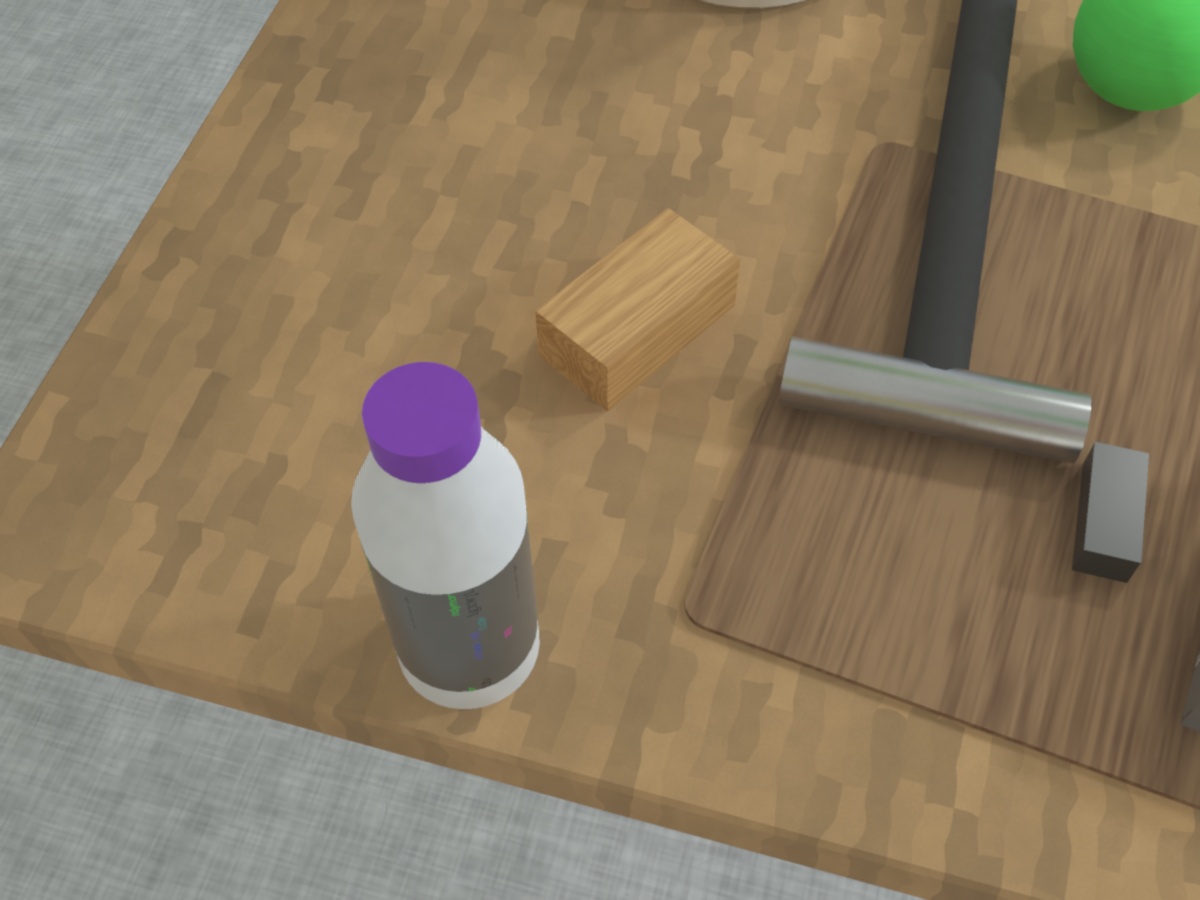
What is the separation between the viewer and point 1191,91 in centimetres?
58.1

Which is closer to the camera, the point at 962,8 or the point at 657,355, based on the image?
the point at 657,355

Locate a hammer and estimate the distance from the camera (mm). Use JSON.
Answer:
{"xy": [949, 292], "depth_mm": 520}

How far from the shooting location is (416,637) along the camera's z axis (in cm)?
41.7

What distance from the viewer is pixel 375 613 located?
0.479 m

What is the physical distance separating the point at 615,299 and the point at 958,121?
0.175 m

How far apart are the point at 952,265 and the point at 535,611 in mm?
217

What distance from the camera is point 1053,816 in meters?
0.438

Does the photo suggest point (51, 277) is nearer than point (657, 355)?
No

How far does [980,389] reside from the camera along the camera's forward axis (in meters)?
0.494

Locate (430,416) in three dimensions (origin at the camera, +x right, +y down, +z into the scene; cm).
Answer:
(-4.4, -0.9, 35.1)

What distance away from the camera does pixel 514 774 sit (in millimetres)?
460

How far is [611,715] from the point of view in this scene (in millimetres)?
458

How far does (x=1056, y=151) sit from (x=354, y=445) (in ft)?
1.092

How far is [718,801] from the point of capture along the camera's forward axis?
441mm

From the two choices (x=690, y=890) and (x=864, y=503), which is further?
(x=690, y=890)

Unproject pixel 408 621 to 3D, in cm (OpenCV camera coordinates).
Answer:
(-5.8, 5.2, 40.9)

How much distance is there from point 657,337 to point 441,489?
0.178 meters

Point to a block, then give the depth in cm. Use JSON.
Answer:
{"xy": [1111, 512], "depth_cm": 47.8}
